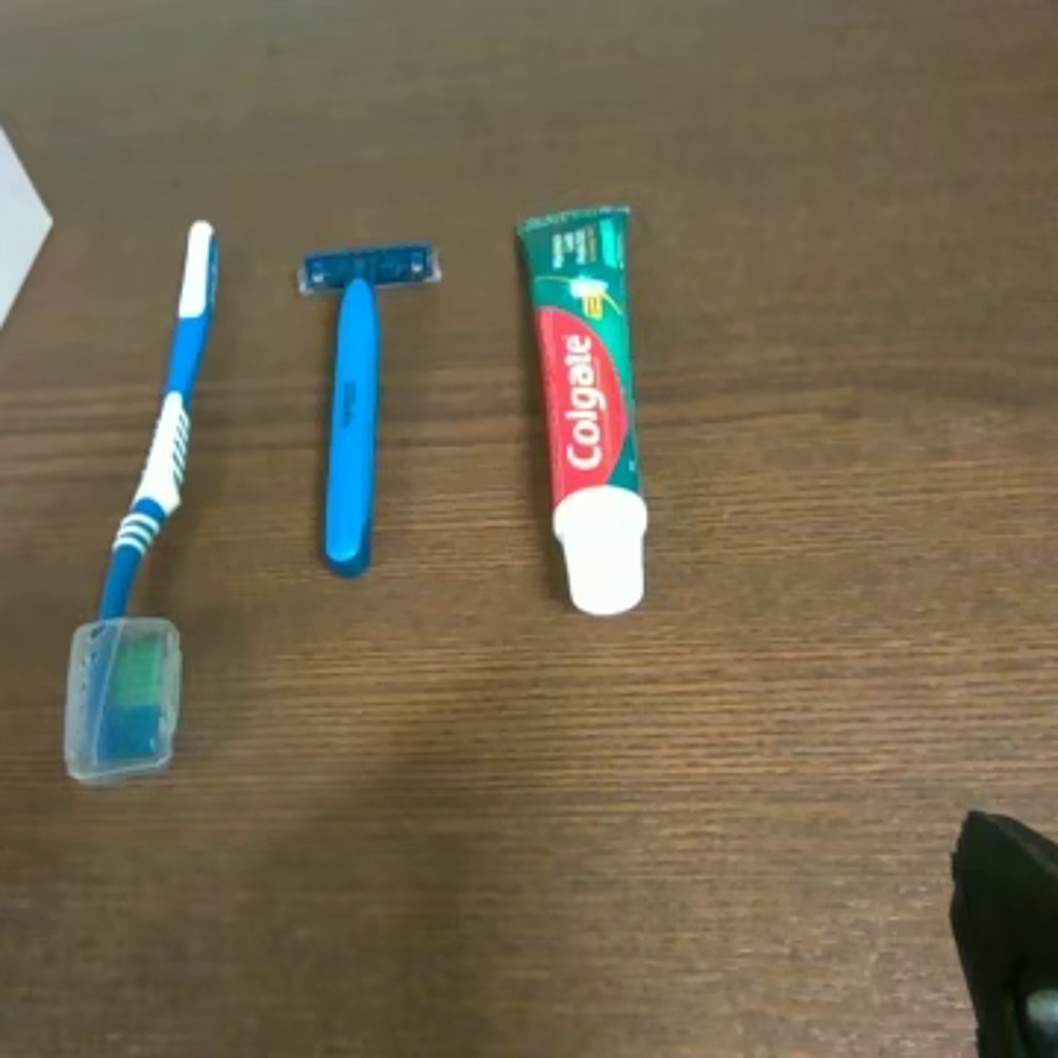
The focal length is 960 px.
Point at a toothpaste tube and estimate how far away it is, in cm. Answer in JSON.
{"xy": [568, 245], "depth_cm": 28.2}
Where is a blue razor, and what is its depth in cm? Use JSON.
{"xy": [386, 265], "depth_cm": 29.7}
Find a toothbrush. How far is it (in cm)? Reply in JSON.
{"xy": [157, 489], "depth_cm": 24.9}
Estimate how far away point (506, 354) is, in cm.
27.8
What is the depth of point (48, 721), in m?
0.23
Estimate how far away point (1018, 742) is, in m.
0.20
